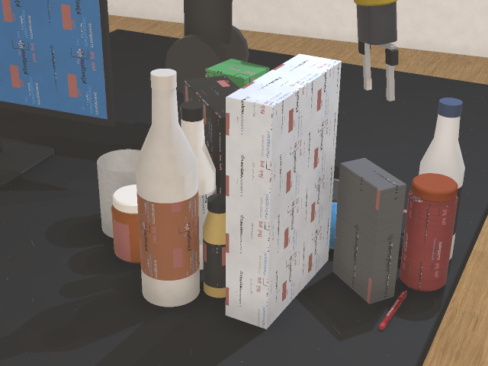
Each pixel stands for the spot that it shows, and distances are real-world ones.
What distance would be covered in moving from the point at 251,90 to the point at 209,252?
0.23m

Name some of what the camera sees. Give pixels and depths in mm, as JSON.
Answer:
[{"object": "box", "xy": [279, 184], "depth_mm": 920}, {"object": "pen", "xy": [393, 310], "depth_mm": 1014}]

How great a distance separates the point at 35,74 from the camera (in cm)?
128.6

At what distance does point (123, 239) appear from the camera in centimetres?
110.0

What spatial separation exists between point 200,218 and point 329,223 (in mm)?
176

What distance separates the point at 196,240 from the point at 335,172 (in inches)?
17.60

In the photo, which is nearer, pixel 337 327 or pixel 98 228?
pixel 337 327

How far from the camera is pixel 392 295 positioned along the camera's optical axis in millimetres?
1050

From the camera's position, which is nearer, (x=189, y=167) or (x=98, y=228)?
(x=189, y=167)

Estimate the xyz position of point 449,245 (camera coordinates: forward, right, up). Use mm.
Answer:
(1038, 266, -80)

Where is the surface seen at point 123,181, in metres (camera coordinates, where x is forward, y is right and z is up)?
(1.135, -0.170, 0.003)

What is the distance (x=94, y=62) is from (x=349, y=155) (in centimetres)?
49.5

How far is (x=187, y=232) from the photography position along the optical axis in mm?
990

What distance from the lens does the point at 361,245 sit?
40.42 inches

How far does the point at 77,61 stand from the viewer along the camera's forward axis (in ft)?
4.08

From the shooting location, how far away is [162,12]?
4.78m

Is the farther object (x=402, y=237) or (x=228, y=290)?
(x=402, y=237)

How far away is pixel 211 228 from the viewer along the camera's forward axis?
3.303ft
